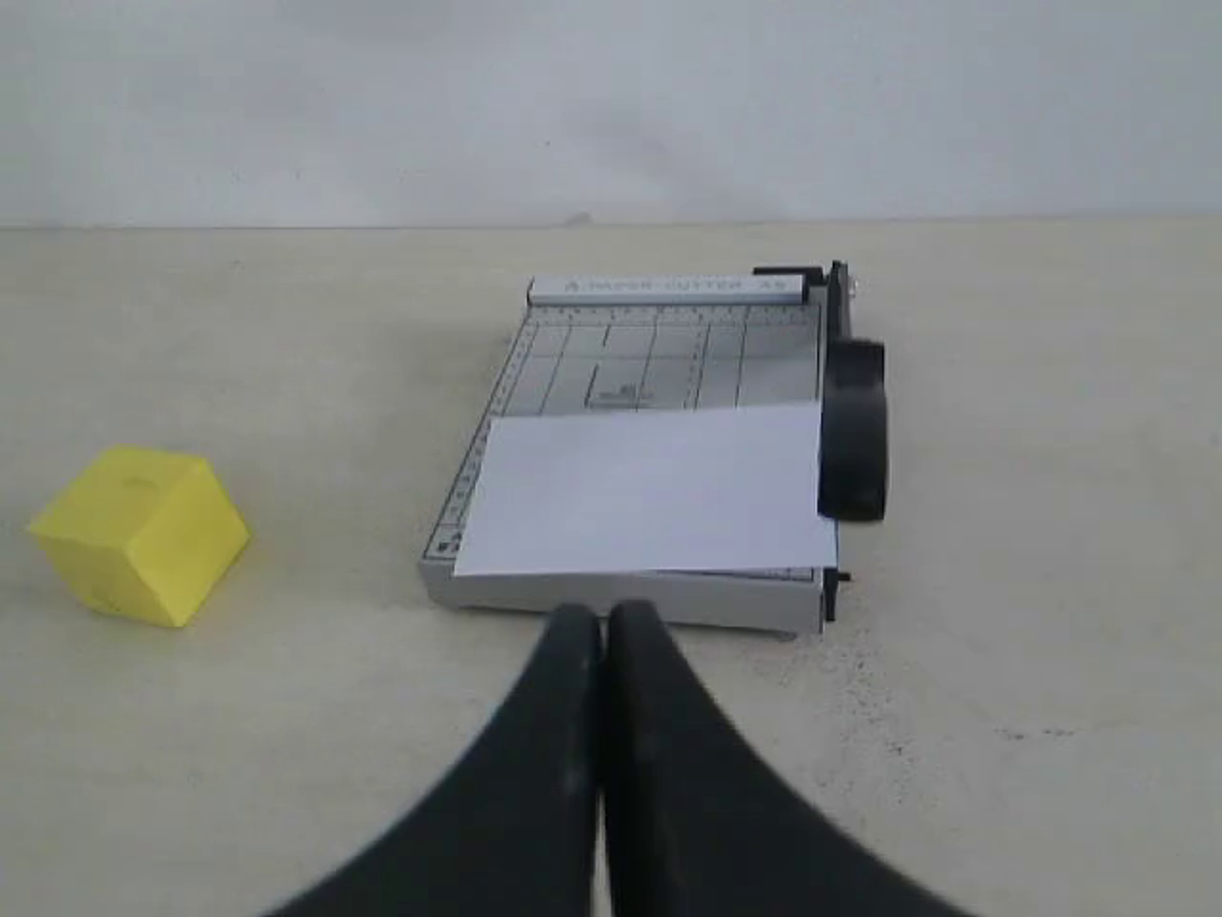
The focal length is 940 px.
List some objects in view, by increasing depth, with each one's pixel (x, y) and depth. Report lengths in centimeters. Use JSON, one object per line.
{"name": "white paper sheet", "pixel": [697, 490], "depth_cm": 42.6}
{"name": "yellow cube", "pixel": [142, 533], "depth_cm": 42.7}
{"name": "gray paper cutter", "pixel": [770, 335], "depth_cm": 50.8}

